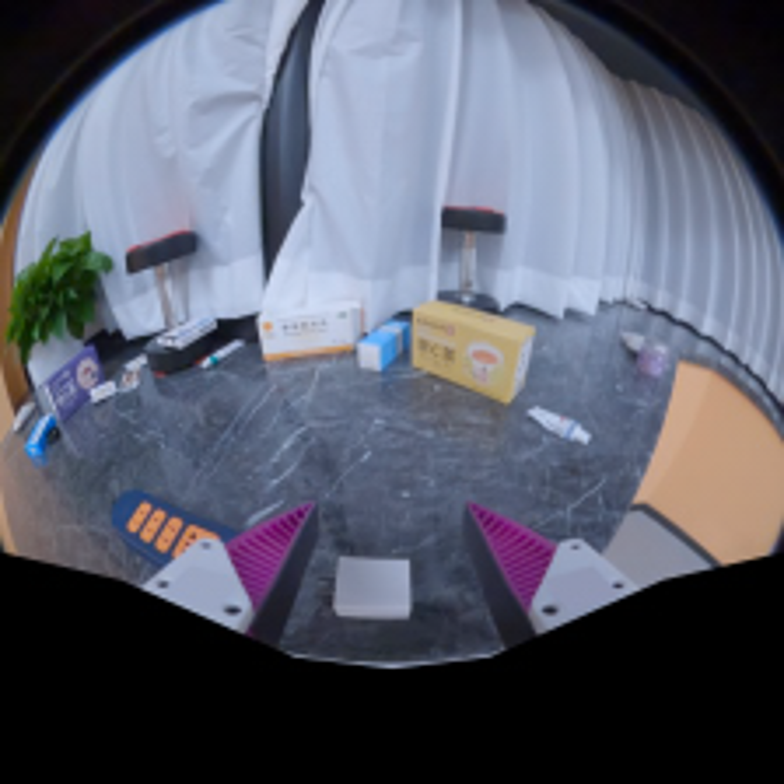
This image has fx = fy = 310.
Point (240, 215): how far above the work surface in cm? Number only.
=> 26.7
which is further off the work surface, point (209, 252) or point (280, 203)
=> point (280, 203)
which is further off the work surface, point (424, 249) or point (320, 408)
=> point (424, 249)
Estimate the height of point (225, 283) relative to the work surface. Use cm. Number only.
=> 13.7
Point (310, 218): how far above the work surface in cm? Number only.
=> 24.0
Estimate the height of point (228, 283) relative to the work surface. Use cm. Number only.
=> 13.7
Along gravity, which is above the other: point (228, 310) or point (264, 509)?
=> point (228, 310)
